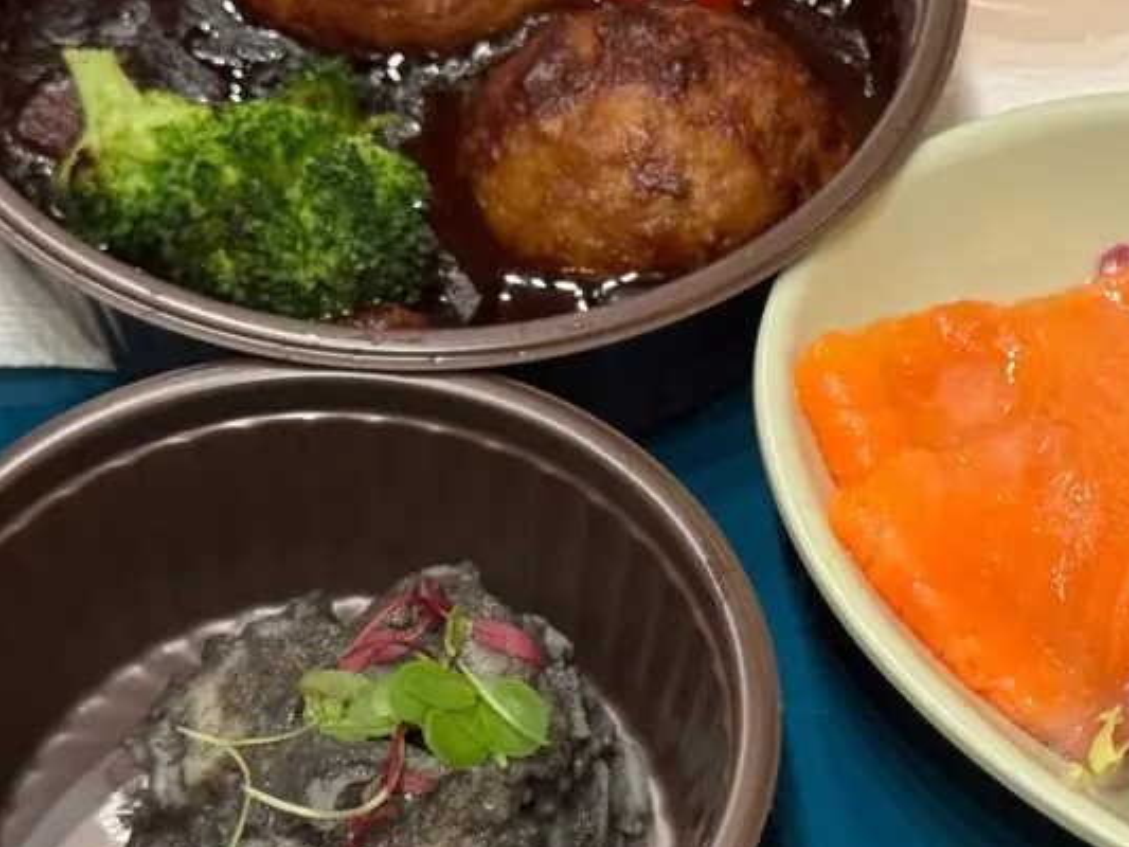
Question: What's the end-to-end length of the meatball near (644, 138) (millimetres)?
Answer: Roughly 52 mm at its longest.

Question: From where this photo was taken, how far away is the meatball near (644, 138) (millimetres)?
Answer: It's about 416 mm away.

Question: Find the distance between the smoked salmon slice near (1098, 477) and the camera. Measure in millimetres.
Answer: Somewhere near 409 mm.

